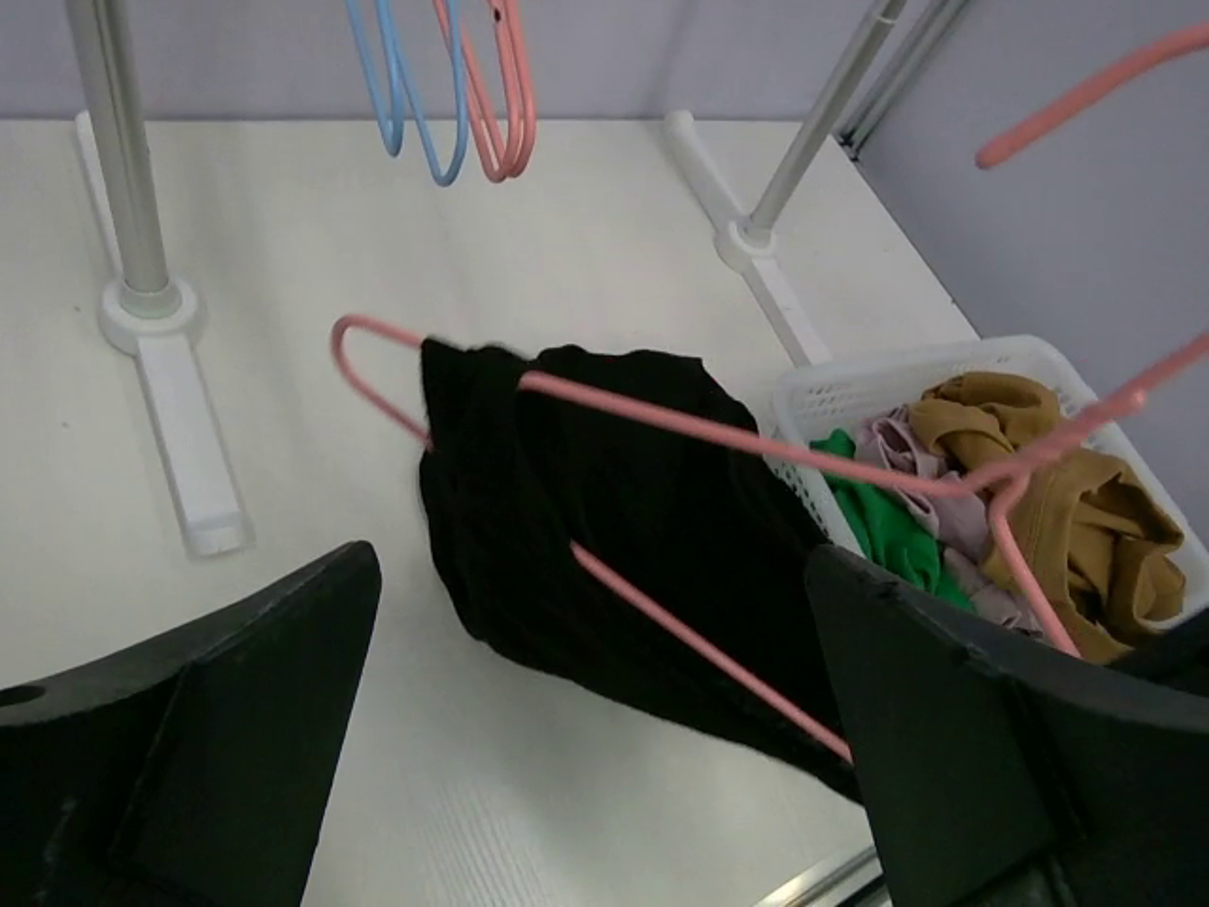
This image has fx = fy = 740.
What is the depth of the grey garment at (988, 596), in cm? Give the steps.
True size ≈ 7.6 cm
Edge pixels: (947, 568), (1042, 633)
Apparent size = sqrt((1042 - 947)^2 + (633 - 568)^2) = 115 px
Depth = focal length * true size / apparent size = 740 * 7.6 / 115 = 48.9 cm
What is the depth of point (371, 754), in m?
0.422
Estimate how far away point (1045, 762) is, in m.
0.070
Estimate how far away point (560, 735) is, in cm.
46.2
